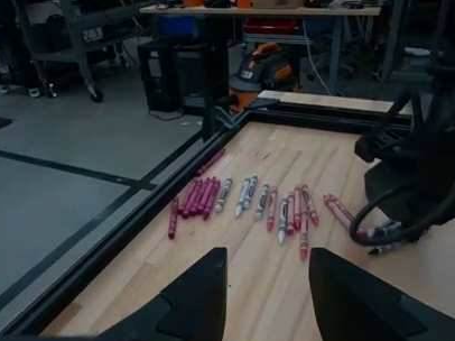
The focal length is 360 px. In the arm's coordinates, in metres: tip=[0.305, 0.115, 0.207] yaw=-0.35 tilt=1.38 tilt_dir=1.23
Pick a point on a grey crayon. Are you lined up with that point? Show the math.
Grey crayon: at (266, 187)
Where the gripper would land, going straight down: below the picture
Gap right in the picture ≈ 0.016 m
Gap up in the picture ≈ 0.377 m
Picture right, in the arm's axes = (cos(yaw), sin(yaw)) = (cos(-0.35), sin(-0.35)) = (0.939, -0.343)
Picture up, in the arm's axes = (-sin(yaw), cos(yaw)) = (0.343, 0.939)
Move = gap right · picture right + gap up · picture up = 0.016 · (0.939, -0.343) + 0.377 · (0.343, 0.939) = (0.144, 0.349) m
Goal = tip + move = (0.305, 0.115) + (0.144, 0.349) = (0.449, 0.464) m
Distance to move = √(0.144² + 0.349²) = 0.378 m
Lined up (within 0.02 m)? 0.378 ≥ 0.02, so no
